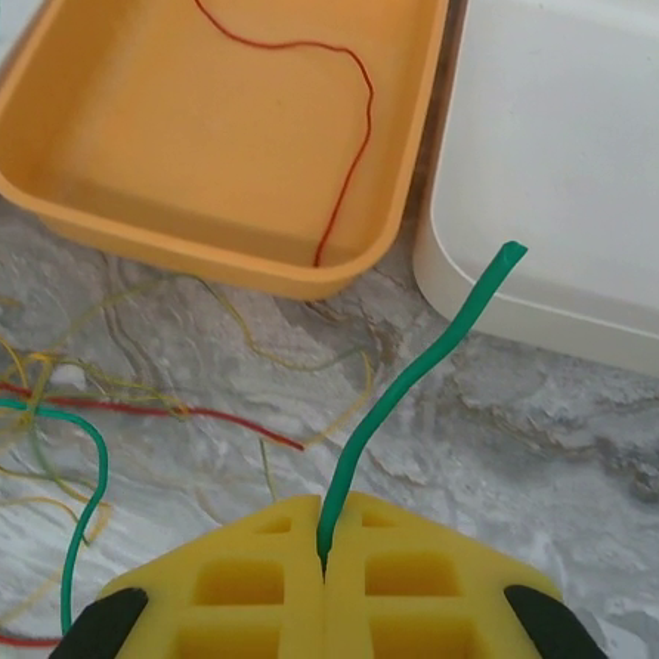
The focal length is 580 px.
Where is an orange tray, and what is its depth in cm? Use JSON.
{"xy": [172, 145], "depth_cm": 41.5}
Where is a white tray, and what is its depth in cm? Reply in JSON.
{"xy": [615, 142], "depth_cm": 46.0}
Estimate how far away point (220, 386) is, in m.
0.358
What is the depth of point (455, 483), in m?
0.351
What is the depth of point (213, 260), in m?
0.314
